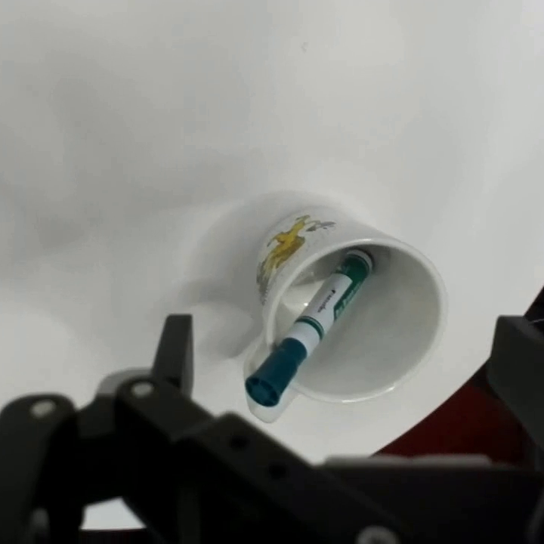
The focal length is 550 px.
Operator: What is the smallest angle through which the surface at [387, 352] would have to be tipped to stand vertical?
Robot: 12°
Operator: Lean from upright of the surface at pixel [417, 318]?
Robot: 14°
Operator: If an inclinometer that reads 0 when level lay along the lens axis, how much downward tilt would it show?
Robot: 65°
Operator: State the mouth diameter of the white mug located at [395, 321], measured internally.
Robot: 88 mm
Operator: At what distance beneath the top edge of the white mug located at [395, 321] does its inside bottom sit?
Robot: 80 mm
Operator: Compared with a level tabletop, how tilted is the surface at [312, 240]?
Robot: 85°
